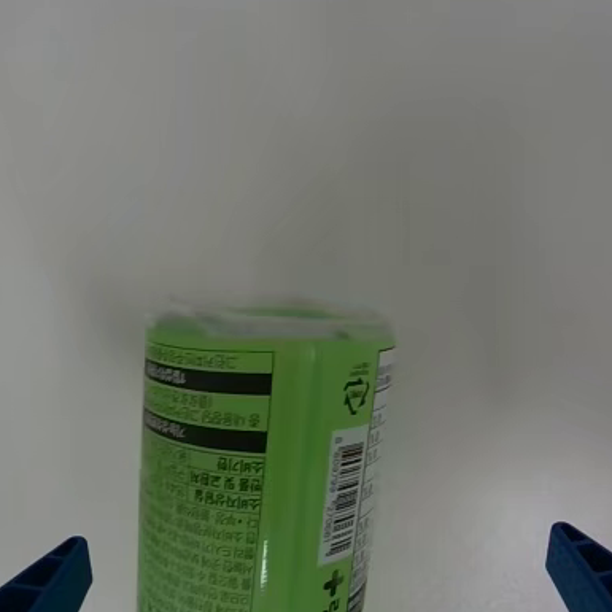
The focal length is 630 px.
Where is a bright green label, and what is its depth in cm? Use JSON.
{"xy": [259, 474], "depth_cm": 13.7}
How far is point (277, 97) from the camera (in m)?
0.184
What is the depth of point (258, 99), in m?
0.185
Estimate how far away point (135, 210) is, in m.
0.200
